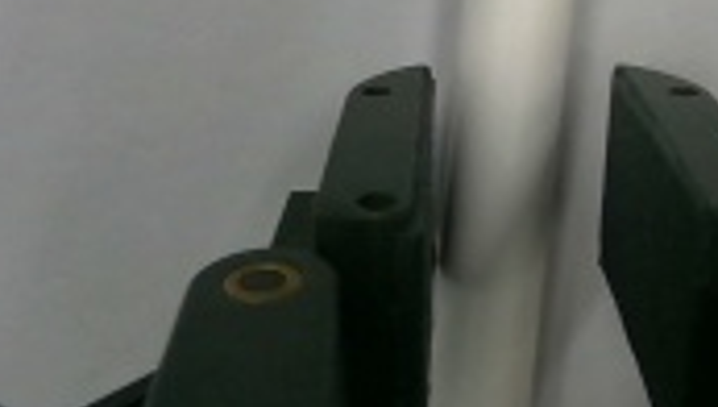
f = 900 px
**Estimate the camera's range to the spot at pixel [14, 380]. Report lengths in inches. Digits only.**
5.0

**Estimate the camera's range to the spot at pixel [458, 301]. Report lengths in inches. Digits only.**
4.1

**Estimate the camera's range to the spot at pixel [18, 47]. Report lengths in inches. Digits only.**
4.8

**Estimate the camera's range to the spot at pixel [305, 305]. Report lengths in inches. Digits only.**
2.8

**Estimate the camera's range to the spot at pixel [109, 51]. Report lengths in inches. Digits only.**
4.7

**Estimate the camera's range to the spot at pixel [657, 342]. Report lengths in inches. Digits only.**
3.3

